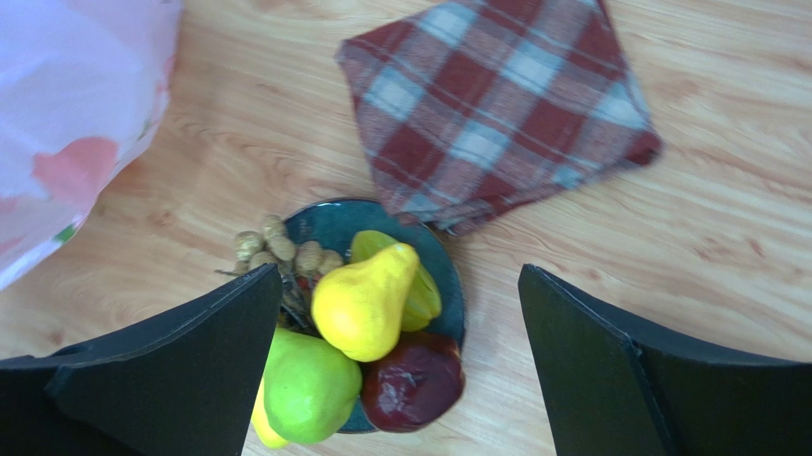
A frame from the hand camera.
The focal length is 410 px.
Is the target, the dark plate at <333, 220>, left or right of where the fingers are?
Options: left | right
left
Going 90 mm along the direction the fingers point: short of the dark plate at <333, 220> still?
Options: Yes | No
Yes
